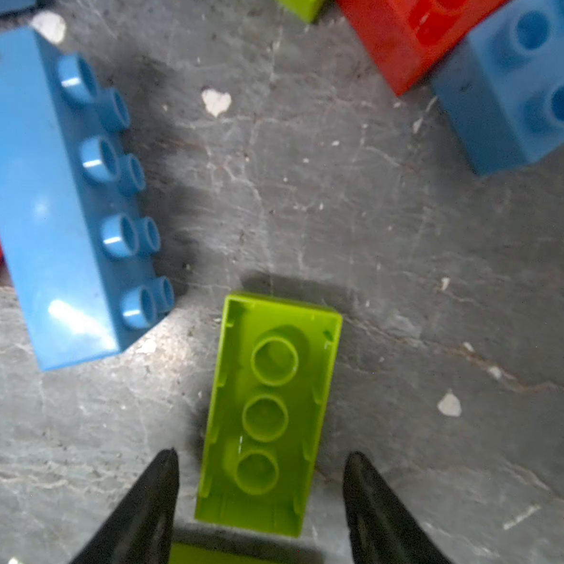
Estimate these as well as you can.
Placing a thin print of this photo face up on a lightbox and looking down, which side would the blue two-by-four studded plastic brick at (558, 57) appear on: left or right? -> right
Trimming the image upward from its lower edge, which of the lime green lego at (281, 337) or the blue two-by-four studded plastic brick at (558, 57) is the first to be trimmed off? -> the lime green lego
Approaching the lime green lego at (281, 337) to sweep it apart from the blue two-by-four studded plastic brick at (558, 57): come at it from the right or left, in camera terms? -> right
